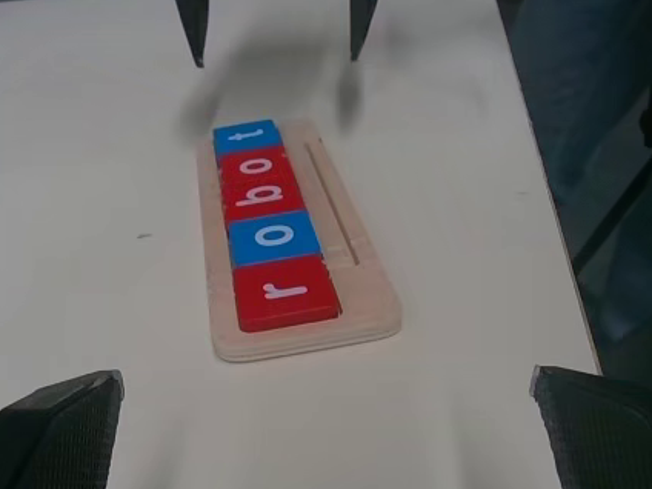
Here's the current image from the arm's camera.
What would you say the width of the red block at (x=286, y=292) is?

0.033 metres

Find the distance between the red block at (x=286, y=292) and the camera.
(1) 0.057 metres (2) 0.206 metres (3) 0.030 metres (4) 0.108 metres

(2)

